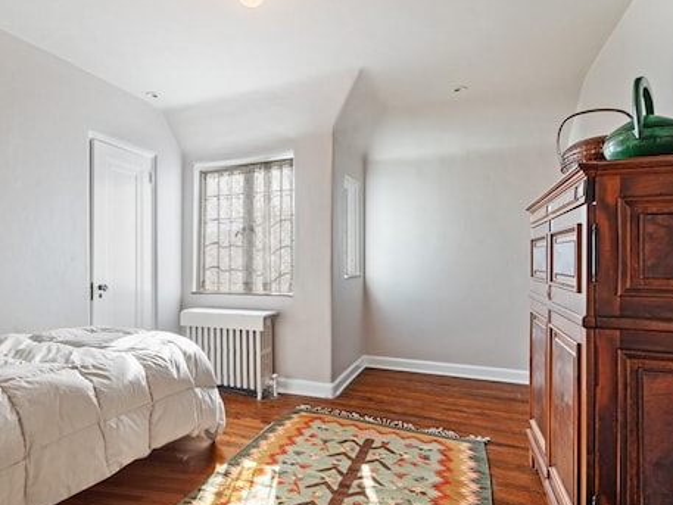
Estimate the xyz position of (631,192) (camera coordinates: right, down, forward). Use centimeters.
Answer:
(89, -18, 133)

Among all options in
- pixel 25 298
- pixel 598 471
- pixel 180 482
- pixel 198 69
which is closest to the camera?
pixel 598 471

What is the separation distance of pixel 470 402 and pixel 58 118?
3834mm

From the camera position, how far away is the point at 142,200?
341cm

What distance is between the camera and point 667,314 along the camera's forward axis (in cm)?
129

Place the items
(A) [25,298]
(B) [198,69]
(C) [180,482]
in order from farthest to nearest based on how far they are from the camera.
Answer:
(B) [198,69]
(A) [25,298]
(C) [180,482]

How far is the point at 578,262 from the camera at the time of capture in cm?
144

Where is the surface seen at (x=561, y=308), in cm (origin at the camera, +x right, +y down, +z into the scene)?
(87, 22, 166)

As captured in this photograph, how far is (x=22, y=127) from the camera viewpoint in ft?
7.90

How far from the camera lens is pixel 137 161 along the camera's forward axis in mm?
3357

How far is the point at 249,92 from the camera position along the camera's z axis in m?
3.22

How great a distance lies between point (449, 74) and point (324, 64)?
914 millimetres

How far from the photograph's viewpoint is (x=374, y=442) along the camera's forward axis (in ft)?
8.26

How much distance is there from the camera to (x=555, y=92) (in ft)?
10.9

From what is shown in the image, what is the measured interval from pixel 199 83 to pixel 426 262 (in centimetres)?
279

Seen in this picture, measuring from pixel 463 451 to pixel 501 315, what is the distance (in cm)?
194

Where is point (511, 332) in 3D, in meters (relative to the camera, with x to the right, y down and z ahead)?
(1.68, 0.78, 4.10)

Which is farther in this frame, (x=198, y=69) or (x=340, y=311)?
(x=340, y=311)

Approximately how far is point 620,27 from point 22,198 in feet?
12.4

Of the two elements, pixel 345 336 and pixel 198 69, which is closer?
pixel 198 69

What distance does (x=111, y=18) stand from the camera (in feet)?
7.29

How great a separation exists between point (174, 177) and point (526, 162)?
3399 mm

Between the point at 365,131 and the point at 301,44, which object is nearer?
the point at 301,44
